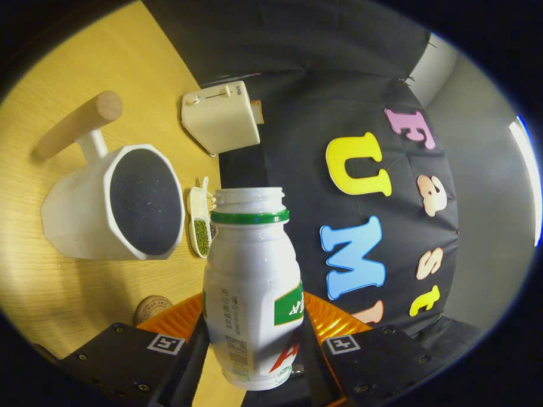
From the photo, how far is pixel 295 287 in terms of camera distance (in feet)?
0.30

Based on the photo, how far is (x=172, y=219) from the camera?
0.442ft

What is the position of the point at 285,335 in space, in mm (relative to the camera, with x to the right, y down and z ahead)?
(10, 84, 86)

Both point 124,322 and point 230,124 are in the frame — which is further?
point 230,124

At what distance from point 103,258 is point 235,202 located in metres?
0.09

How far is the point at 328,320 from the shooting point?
0.09 m

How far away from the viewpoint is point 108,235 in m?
0.07

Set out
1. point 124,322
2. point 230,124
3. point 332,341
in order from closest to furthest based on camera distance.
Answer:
point 332,341 < point 124,322 < point 230,124

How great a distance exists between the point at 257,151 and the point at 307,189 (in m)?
0.28

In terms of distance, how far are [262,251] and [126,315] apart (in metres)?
0.19

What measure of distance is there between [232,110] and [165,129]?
154 mm

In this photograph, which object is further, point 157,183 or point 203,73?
point 203,73

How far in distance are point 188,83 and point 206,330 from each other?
690mm

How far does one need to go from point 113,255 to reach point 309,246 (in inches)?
28.59

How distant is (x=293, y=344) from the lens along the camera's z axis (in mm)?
90

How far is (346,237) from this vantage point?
747mm

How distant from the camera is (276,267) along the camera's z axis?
3.45 inches

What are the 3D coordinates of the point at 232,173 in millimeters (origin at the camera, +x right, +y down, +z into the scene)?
(-163, -146, 798)

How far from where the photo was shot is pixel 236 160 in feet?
2.65

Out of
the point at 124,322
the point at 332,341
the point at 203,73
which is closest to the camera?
the point at 332,341

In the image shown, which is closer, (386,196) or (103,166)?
(103,166)

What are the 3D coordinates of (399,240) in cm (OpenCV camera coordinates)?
(58.7, 18.1, 74.0)

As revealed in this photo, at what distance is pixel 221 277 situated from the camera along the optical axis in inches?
3.35
